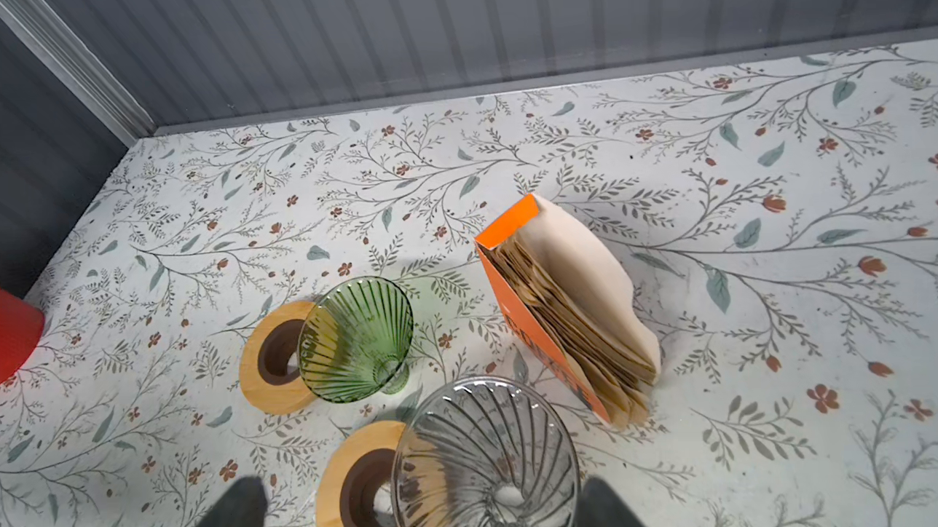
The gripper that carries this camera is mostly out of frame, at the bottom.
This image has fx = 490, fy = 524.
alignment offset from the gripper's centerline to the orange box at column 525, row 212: 77 millimeters to the right; 60 millimeters down.
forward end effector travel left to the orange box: 247 millimeters.
